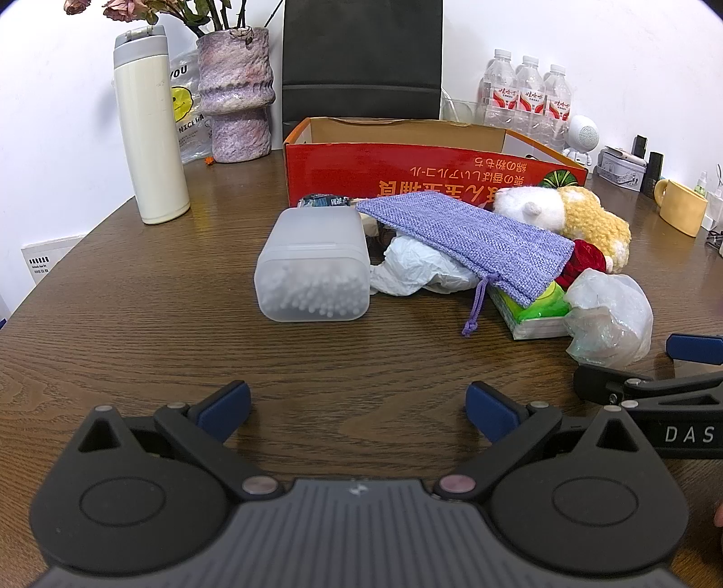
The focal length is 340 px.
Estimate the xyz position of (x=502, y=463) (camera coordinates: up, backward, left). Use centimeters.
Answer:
(-3.6, -6.5, -3.2)

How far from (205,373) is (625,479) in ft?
0.608

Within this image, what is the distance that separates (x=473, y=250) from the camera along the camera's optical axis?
0.197 m

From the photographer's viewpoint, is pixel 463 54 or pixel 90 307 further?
pixel 463 54

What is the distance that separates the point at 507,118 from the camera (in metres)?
0.529

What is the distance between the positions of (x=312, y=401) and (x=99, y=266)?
0.896 feet

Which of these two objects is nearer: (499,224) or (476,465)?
(476,465)

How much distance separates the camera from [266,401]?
156 mm

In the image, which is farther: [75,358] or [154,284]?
[154,284]

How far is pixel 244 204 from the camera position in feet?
1.172

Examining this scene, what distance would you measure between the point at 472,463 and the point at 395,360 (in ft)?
0.368

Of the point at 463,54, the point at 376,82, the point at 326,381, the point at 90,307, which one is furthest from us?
the point at 463,54

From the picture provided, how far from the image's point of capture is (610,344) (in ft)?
0.436

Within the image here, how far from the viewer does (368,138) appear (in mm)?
481

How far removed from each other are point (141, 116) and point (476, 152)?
0.341m

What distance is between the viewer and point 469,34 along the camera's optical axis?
467mm

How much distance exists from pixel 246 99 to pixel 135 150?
9.83 inches

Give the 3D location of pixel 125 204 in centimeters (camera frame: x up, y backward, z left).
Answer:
(14.9, -39.8, 35.1)

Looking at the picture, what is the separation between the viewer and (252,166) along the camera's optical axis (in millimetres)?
492

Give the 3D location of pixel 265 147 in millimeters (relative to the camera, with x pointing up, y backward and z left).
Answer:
(279, -539, 170)

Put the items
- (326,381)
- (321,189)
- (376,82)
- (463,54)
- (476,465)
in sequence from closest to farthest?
(476,465)
(326,381)
(321,189)
(376,82)
(463,54)

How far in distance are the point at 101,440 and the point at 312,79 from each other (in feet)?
1.787

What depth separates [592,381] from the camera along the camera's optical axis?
137 mm
